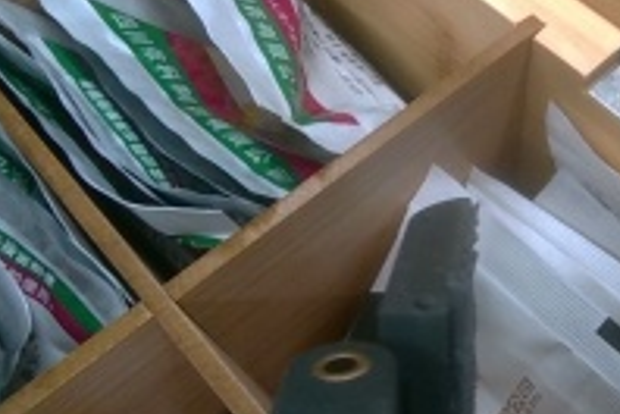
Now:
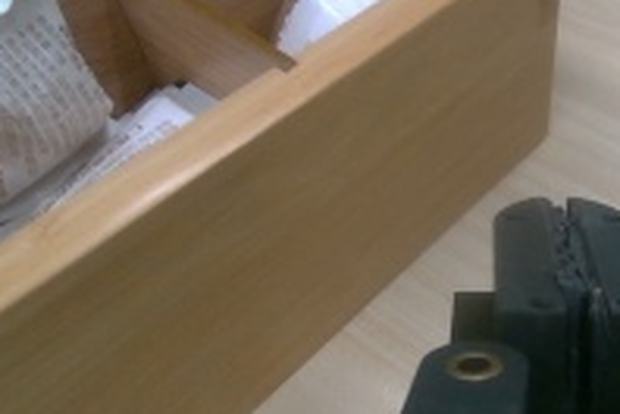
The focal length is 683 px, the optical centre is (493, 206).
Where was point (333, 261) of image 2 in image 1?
out of view
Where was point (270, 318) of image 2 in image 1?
out of view
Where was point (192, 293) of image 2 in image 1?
out of view
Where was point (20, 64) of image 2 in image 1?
out of view
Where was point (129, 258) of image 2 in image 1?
out of view
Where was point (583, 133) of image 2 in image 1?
out of view
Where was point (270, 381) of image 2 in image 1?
out of view
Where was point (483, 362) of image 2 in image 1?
on the gripper
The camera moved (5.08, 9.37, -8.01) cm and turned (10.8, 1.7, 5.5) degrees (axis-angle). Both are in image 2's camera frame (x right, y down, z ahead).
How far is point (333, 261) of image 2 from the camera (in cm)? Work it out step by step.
Match in image 1: out of view, so can't triangulate
Estimated depth ~ 16.2 cm
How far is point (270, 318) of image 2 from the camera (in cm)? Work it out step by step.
Match in image 1: out of view, so can't triangulate
Estimated depth ~ 15.3 cm
